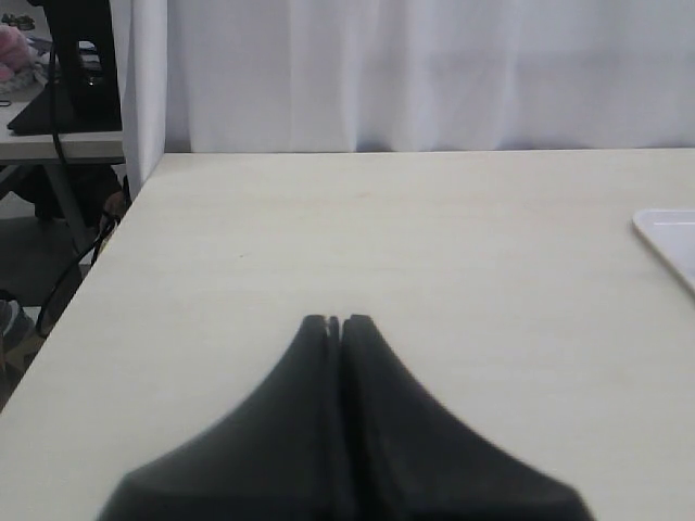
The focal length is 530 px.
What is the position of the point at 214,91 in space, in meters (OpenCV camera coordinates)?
(-0.154, -0.170, 0.633)

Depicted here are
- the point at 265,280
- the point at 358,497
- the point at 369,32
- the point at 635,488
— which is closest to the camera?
the point at 358,497

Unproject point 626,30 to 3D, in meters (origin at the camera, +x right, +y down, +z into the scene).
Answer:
(0.315, -0.231, 0.607)

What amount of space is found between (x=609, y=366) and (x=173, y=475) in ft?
1.258

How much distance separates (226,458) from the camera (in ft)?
0.199

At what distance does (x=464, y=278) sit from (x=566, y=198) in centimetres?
19.6

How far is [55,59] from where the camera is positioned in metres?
0.779

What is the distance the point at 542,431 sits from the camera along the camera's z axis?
0.330 meters

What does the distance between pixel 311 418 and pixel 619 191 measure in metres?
0.604

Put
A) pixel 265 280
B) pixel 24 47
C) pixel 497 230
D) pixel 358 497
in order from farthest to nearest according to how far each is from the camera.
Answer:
pixel 24 47 → pixel 497 230 → pixel 265 280 → pixel 358 497

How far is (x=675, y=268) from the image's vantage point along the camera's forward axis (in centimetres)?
46.5

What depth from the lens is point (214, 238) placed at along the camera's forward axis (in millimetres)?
515

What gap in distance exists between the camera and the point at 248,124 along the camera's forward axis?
0.655 meters

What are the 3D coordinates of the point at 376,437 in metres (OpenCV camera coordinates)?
(0.004, 0.026, 0.070)

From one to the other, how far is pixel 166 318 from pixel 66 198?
0.527 meters

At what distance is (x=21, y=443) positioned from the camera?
324mm

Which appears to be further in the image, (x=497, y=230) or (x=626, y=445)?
(x=497, y=230)

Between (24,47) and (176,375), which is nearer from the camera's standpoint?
(176,375)

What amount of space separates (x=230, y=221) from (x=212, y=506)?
0.502m

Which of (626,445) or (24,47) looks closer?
(626,445)

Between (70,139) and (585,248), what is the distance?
25.48 inches

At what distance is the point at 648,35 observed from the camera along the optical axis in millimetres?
610

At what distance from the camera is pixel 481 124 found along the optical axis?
0.662m
